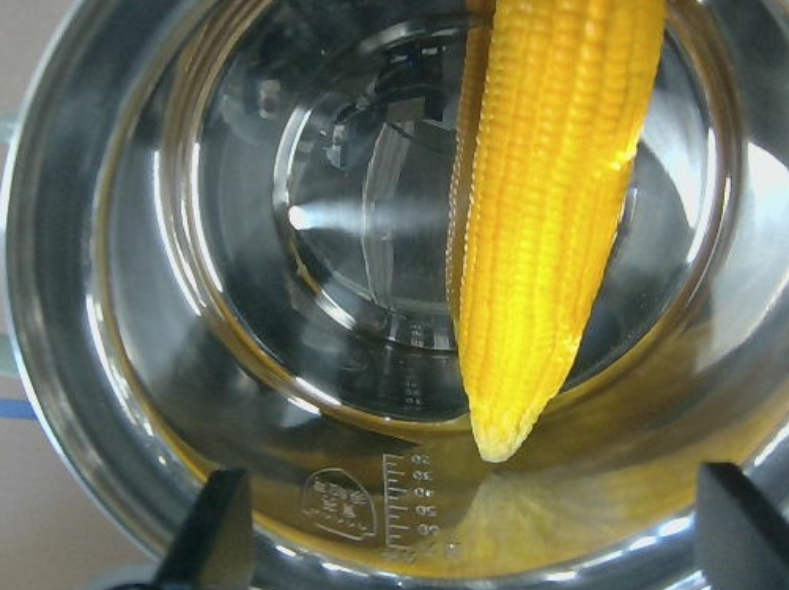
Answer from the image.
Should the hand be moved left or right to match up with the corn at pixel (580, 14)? right
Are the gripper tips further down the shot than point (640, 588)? no
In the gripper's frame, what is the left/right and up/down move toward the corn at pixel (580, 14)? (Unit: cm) right by 3.2 cm, then up by 10.8 cm
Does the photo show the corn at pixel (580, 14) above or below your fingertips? above
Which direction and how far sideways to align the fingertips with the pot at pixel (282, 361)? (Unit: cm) left by 5.8 cm
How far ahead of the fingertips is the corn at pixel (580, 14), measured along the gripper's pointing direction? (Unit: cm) 4.1 cm
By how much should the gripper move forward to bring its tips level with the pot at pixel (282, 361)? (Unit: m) 0.099 m
